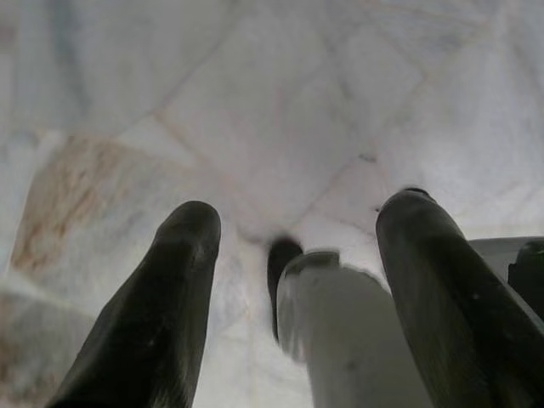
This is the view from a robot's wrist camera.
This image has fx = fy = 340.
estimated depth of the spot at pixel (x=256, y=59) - 579 mm.
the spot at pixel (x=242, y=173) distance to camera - 594 mm.
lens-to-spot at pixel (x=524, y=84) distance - 604 mm.
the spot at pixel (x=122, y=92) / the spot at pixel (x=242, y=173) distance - 243 mm.
